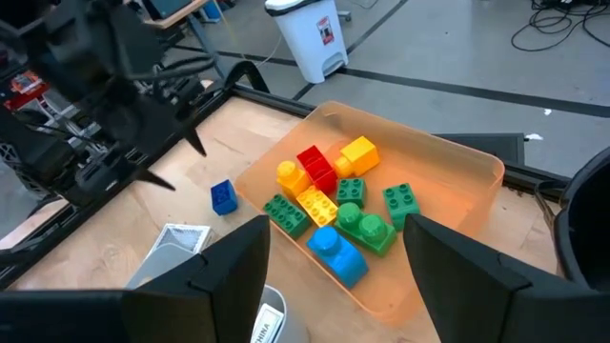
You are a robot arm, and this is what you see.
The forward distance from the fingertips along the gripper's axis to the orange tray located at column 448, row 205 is 0.212 m.
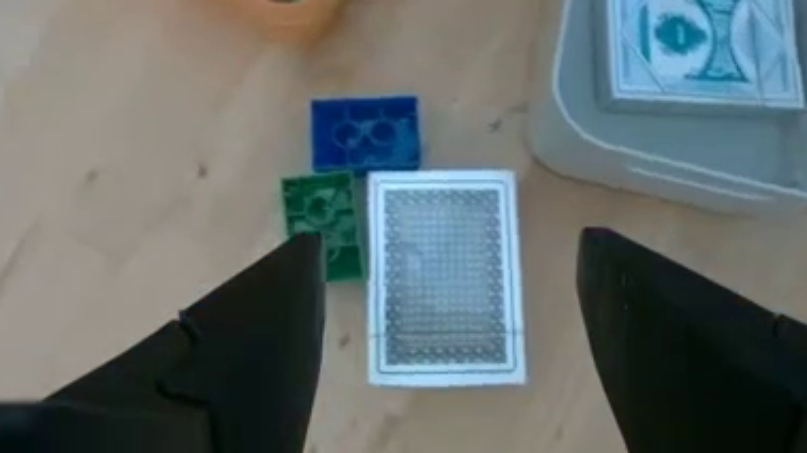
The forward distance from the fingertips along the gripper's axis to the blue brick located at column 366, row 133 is 0.196 m.
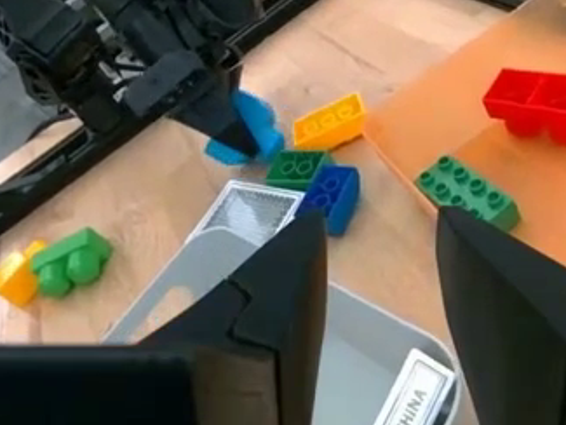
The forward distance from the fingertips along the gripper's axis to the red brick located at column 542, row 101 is 0.246 m.
